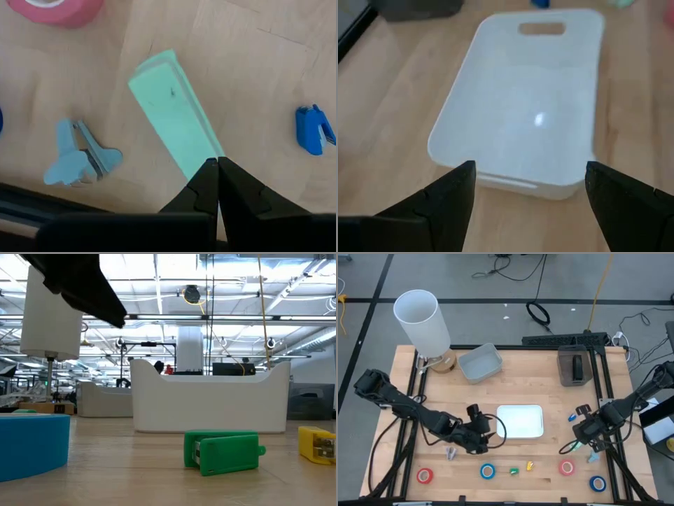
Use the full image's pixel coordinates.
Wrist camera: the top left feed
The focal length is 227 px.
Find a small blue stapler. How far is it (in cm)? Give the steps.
Position in the image: (313, 131)
Endpoints: (301, 106), (322, 152)
Size in the image = √((322 − 301)² + (152 − 106)²) = 51 px
True size ≈ 4.0 cm
Distance from the camera = focal length × true size / size in the image = 227 × 4.0 / 51 = 17.8 cm
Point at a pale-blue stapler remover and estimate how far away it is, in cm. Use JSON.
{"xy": [78, 155], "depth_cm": 16.0}
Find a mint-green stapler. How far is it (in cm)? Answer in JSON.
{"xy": [173, 111], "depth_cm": 14.0}
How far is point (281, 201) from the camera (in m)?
0.063
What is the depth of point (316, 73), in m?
0.179
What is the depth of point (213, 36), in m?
0.171
